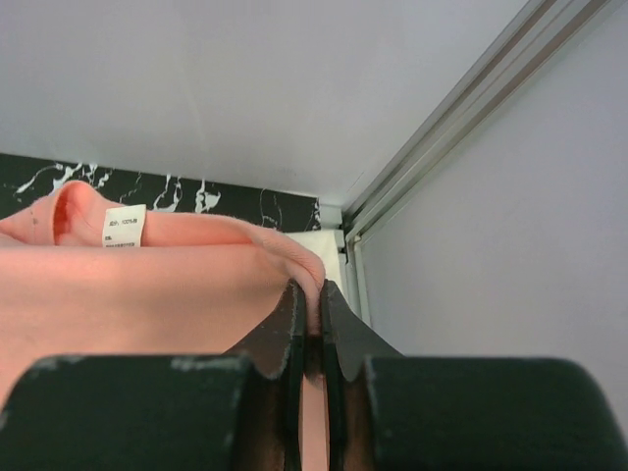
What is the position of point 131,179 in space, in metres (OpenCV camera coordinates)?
(-0.175, -0.057, 0.360)

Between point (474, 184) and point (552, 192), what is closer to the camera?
point (552, 192)

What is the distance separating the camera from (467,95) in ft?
0.945

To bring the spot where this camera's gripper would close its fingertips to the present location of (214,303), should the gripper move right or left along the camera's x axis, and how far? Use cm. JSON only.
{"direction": "left", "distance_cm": 4.6}

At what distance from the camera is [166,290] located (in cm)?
17.3

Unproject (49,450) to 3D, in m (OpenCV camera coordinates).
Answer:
(-0.021, 0.016, 0.030)

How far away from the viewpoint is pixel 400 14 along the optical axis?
0.778 feet

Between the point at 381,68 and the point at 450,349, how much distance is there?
0.220 meters

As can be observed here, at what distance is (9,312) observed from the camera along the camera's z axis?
17.3 cm

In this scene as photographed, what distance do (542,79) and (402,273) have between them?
19.8cm

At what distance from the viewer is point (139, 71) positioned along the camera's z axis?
26.4cm

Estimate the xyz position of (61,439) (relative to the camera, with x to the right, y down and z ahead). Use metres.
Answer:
(-0.020, 0.016, 0.030)

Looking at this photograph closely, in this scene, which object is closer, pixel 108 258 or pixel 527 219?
pixel 108 258

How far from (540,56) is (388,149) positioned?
0.483 ft

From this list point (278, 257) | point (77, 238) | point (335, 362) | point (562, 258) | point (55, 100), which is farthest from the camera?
point (55, 100)

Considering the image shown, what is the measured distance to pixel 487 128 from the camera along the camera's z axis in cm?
28.9

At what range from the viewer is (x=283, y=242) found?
15.9 centimetres

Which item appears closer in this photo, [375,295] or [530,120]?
[530,120]

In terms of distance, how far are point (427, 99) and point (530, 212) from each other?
0.402 feet

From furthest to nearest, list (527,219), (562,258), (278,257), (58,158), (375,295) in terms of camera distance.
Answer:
1. (375,295)
2. (58,158)
3. (527,219)
4. (562,258)
5. (278,257)

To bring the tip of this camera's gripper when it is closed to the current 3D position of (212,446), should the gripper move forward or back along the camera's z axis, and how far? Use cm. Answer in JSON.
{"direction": "back", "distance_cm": 11.3}

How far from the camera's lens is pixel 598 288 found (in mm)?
204

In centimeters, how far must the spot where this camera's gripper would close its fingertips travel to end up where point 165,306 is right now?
7.3

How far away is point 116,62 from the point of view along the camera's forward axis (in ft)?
0.841

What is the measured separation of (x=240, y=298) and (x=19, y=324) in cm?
10.2

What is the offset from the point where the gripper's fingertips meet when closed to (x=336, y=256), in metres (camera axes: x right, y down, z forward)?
(0.019, -0.003, 0.227)

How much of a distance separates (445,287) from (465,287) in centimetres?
2.2
